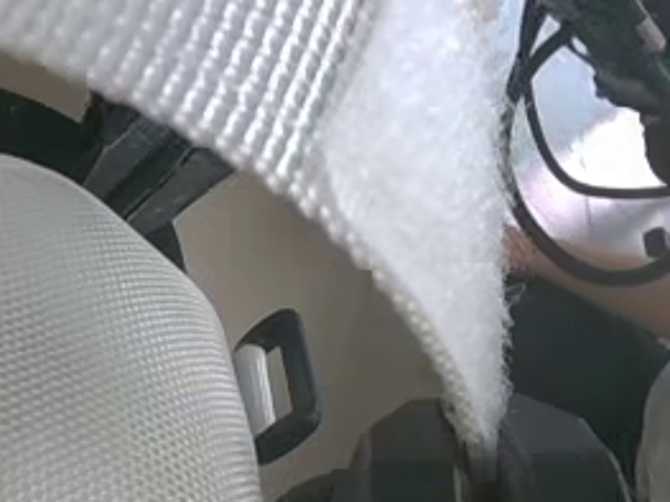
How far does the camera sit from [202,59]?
7.3 centimetres

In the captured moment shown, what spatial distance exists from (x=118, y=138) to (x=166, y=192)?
0.045 ft

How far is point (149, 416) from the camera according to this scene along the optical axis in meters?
0.139

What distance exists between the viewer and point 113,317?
0.151 meters

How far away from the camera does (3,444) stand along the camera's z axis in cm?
12.3

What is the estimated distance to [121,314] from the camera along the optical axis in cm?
15.3

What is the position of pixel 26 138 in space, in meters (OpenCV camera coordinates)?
(-0.061, -0.022, 0.206)

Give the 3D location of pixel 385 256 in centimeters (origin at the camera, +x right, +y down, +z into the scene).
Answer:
(0.4, 0.0, 7.6)

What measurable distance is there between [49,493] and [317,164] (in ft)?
0.220

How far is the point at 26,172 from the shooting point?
0.171m

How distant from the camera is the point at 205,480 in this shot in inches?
5.42

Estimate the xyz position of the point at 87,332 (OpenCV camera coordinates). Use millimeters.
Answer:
(-35, 12, 145)

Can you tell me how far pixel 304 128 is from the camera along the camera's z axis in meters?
0.074

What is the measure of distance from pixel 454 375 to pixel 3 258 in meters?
0.091

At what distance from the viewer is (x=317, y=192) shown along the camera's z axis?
0.073 metres
